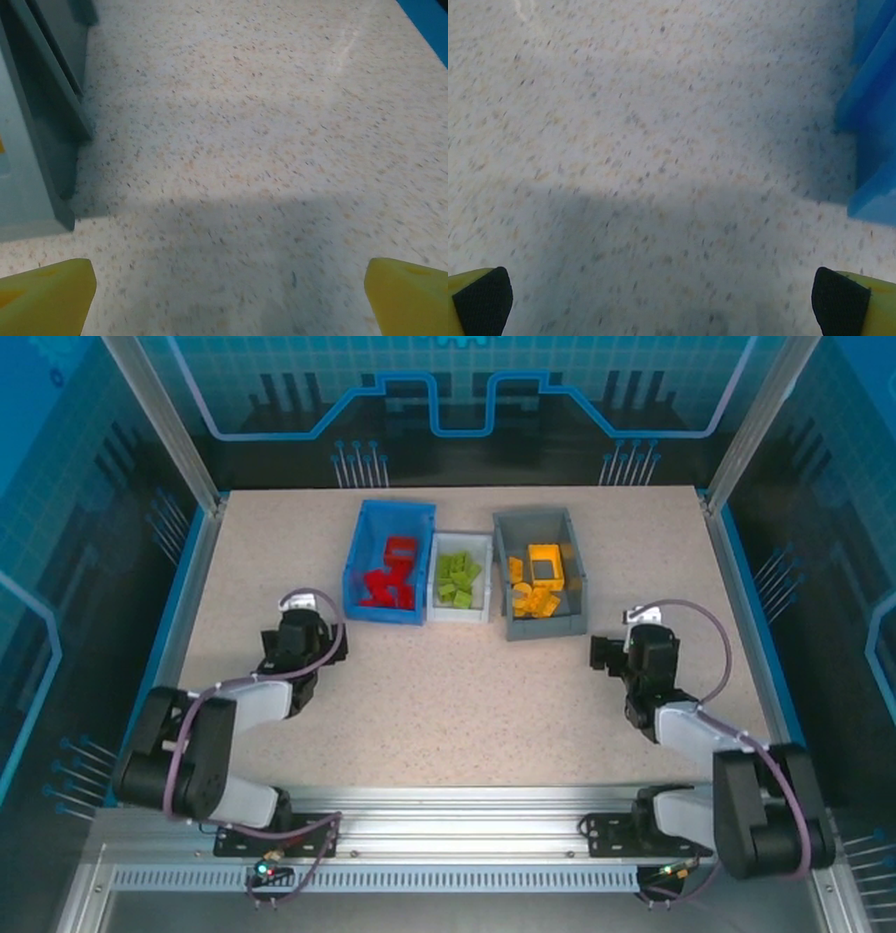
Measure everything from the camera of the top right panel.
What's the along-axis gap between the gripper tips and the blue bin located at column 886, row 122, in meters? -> approx. 0.058 meters
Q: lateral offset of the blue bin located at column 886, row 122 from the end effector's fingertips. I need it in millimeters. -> 92 millimeters right
